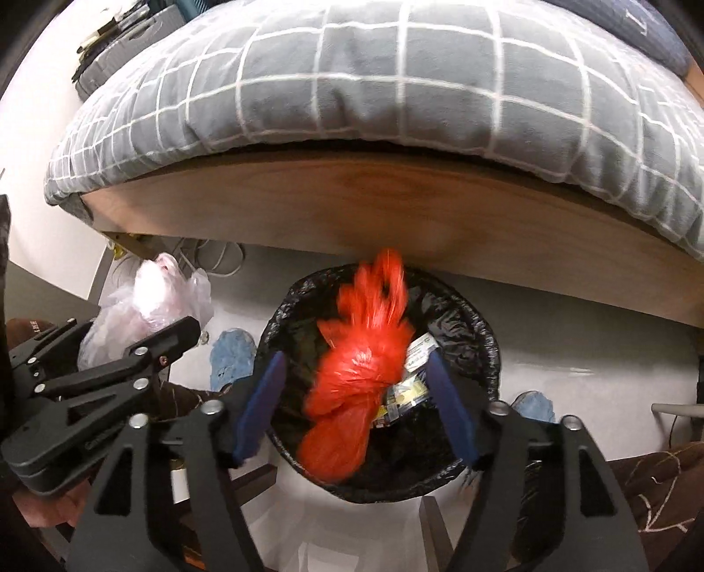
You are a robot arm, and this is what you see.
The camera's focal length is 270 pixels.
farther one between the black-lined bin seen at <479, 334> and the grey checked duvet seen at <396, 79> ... the black-lined bin
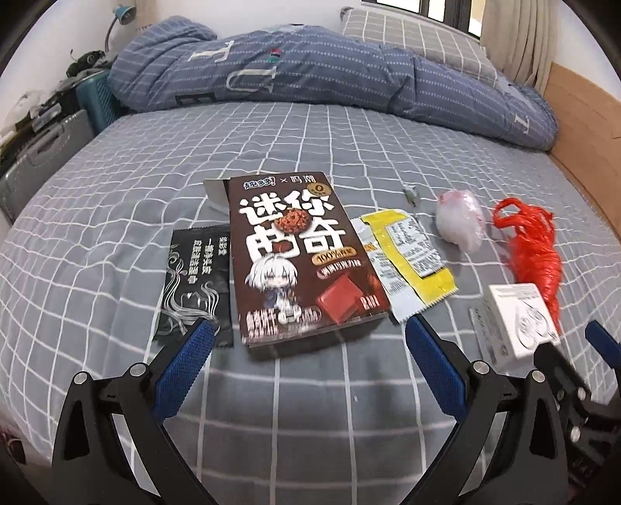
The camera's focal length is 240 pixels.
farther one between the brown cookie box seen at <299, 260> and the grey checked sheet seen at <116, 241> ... the grey checked sheet
